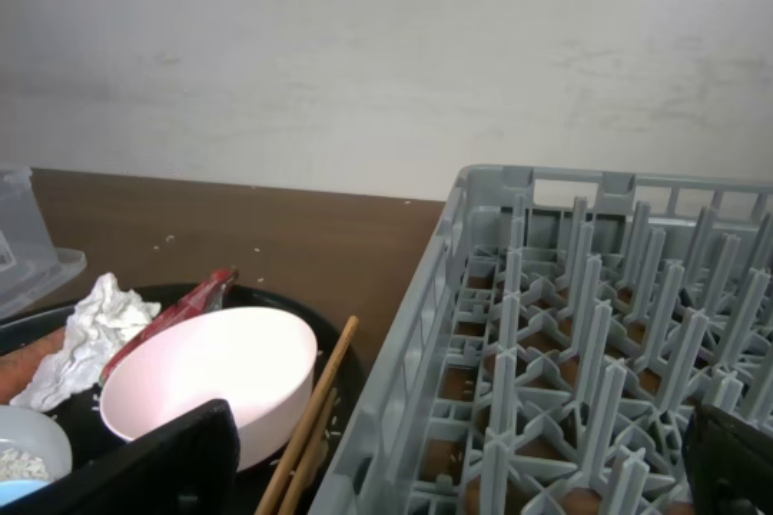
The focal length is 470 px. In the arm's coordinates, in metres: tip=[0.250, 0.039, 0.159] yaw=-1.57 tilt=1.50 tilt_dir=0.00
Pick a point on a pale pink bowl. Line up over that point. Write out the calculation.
Pale pink bowl: pixel (234, 355)
Where the gripper would land: below the image
Error right in the image ≈ -0.154 m
Error up in the image ≈ 0.184 m
Image right, in the arm's axes = (cos(yaw), sin(yaw)) = (cos(-1.57), sin(-1.57)) = (0.001, -1.000)
Image up, in the arm's axes = (-sin(yaw), cos(yaw)) = (1.000, 0.001)
Move = error right * image right + error up * image up = -0.154 * (0.001, -1.000) + 0.184 * (1.000, 0.001) = (0.184, 0.154) m
New position = tip + move = (0.250, 0.039) + (0.184, 0.154) = (0.434, 0.193) m
Distance to move = sqrt(0.184^2 + 0.154^2) = 0.240 m
Lined up to begin with (within 0.02 m)? 0.240 >= 0.02, so no
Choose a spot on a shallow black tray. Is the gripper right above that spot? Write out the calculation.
Shallow black tray: pixel (23, 328)
Where the gripper would land: below the image
Error right in the image ≈ -0.347 m
Error up in the image ≈ 0.230 m
Image right, in the arm's axes = (cos(yaw), sin(yaw)) = (cos(-1.57), sin(-1.57)) = (0.001, -1.000)
Image up, in the arm's axes = (-sin(yaw), cos(yaw)) = (1.000, 0.001)
Move = error right * image right + error up * image up = -0.347 * (0.001, -1.000) + 0.230 * (1.000, 0.001) = (0.230, 0.347) m
New position = tip + move = (0.250, 0.039) + (0.230, 0.347) = (0.480, 0.386) m
Distance to move = sqrt(0.230^2 + 0.347^2) = 0.416 m
Lined up (within 0.02 m)? 0.416 >= 0.02, so no
